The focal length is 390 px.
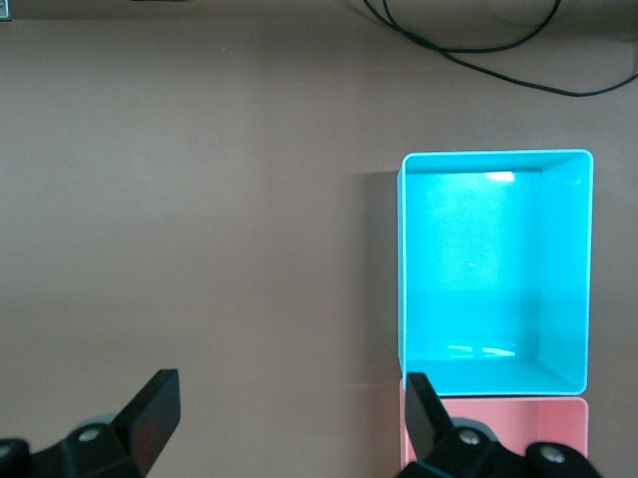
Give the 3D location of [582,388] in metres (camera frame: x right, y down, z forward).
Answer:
(0.342, 0.195, 0.500)

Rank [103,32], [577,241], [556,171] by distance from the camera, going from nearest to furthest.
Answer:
[577,241], [556,171], [103,32]

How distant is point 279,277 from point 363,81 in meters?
0.330

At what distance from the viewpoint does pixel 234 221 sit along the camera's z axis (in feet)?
1.993

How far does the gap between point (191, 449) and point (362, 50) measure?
2.285 feet

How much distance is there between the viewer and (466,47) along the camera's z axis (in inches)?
22.79

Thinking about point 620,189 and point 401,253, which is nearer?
point 401,253

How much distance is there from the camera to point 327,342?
61.5cm

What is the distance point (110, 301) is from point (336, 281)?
14.52 inches

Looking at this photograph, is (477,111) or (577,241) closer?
(577,241)

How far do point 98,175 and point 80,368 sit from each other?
32.0 centimetres

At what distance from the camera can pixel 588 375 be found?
60.4 cm

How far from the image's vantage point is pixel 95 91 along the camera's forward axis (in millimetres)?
602

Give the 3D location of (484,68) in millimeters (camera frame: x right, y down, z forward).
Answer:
(248, -261, 580)

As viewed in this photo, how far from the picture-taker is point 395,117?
23.19 inches

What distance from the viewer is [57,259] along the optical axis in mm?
621

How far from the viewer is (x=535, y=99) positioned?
580mm

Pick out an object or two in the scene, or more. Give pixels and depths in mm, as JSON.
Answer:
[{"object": "blue bin", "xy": [493, 269], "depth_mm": 598}]
